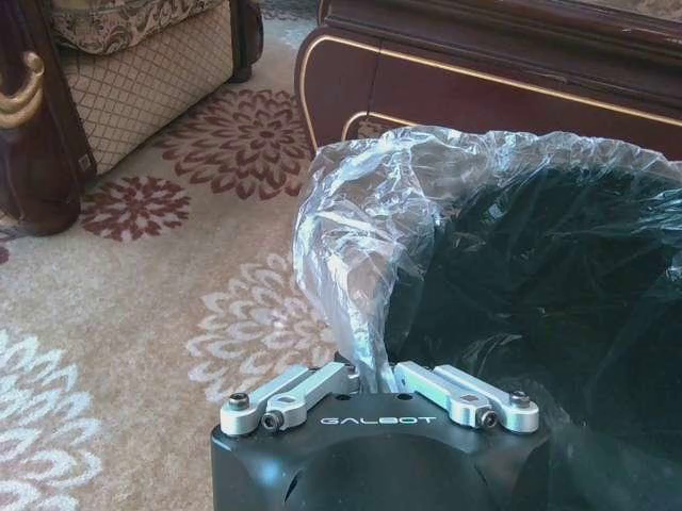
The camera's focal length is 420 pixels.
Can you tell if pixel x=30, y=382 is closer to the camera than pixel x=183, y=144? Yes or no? Yes
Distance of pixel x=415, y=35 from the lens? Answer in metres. ~0.556 meters
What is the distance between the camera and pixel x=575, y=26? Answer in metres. ~0.483 meters
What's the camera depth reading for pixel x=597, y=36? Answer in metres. ~0.486 meters
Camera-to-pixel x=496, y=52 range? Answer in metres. ~0.540 meters
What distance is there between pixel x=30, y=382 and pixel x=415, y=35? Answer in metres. ~0.732 meters
